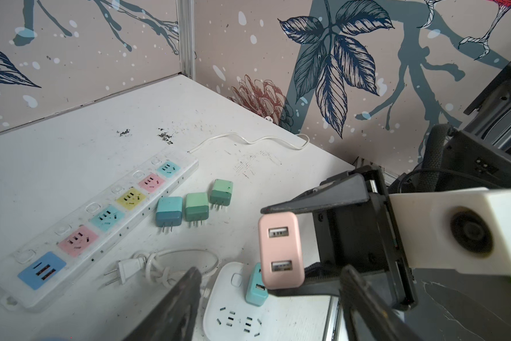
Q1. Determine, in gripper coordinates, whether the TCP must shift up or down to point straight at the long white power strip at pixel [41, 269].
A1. Down

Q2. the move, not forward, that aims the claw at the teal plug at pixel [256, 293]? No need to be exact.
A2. Left by 15 millimeters / down by 167 millimeters

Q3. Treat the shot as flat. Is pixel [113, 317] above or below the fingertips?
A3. Below

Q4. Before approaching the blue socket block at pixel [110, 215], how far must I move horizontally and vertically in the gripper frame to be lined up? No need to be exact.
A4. Left by 254 millimeters / down by 123 millimeters

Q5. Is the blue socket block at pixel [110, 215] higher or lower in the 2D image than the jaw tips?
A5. Higher

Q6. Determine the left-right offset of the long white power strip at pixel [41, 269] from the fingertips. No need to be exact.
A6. Left by 292 millimeters

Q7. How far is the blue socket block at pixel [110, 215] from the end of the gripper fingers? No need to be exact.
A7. 339 millimeters

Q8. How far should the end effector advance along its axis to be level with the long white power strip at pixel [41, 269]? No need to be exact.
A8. 108 millimeters

